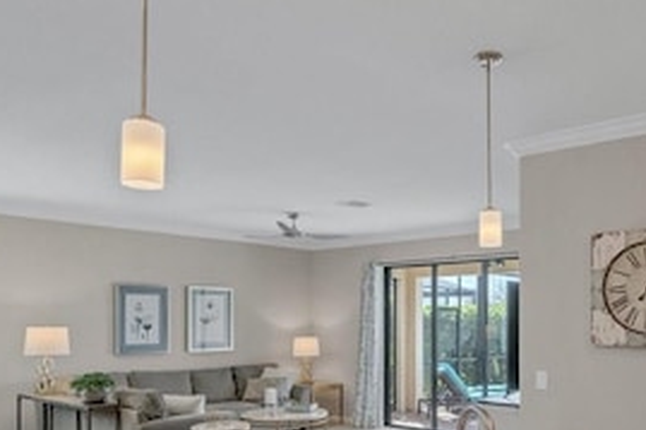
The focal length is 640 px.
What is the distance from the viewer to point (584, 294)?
3.63m

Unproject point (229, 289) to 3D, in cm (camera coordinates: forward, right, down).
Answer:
(901, -121, 107)

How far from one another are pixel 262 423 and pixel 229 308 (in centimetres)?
290

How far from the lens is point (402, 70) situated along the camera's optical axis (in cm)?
316

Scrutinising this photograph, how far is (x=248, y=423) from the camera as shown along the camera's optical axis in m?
6.01

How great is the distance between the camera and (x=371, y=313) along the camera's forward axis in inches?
352

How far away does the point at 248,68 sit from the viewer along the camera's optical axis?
3.26 m

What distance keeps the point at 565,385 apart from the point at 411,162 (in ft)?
6.70

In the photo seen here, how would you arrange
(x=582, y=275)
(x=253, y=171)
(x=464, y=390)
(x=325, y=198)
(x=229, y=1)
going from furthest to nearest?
(x=464, y=390) > (x=325, y=198) > (x=253, y=171) > (x=582, y=275) > (x=229, y=1)

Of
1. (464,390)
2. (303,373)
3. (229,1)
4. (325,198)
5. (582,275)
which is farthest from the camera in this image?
(303,373)

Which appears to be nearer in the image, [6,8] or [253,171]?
[6,8]

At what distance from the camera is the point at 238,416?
6.44 metres

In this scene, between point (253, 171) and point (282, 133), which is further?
point (253, 171)

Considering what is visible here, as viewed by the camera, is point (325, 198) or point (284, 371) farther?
point (284, 371)

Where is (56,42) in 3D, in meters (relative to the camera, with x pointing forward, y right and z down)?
(3.09, -1.08, -0.69)

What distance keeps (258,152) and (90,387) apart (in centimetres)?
308

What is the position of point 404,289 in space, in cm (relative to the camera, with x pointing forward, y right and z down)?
(904, 119, 108)

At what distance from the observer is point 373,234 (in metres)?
8.85

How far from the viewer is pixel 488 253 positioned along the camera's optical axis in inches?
307

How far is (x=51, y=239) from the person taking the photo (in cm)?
752

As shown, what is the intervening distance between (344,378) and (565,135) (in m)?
6.24

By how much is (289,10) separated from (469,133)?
179 cm

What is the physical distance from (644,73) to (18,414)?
21.8 feet
